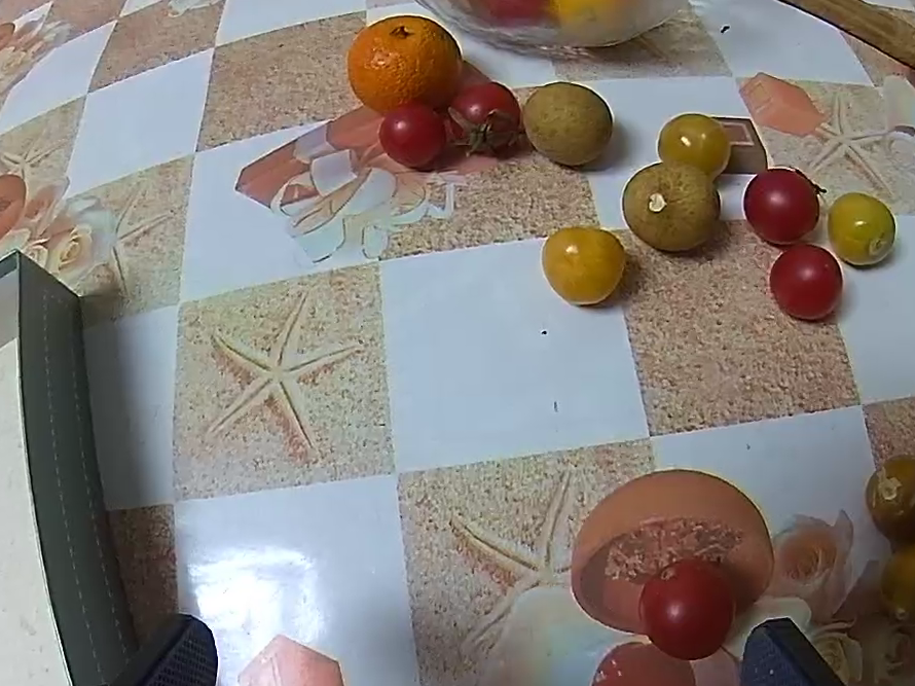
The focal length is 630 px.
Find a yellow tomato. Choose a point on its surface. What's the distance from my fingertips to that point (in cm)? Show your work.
Where the fingertips would meet: at (475, 602), depth ≈ 13.1 cm
Yellow tomato: at (581, 256), depth ≈ 15.5 cm
Forward = object depth - fingertip depth = 15.5 - 13.1 = 2.4 cm
Right of the fingertips ≈ 2.7 cm
Down from the fingertips ≈ -8.0 cm
Distance = √(forward² + right² + down²) = √(2.4² + 2.7² + (-8.0)²) = 8.8 cm
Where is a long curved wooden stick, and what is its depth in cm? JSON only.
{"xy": [843, 10], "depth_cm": 19.0}
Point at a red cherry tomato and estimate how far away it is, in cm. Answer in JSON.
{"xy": [804, 280], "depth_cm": 15.1}
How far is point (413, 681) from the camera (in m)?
0.15
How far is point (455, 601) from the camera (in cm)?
15.3
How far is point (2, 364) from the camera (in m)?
0.18
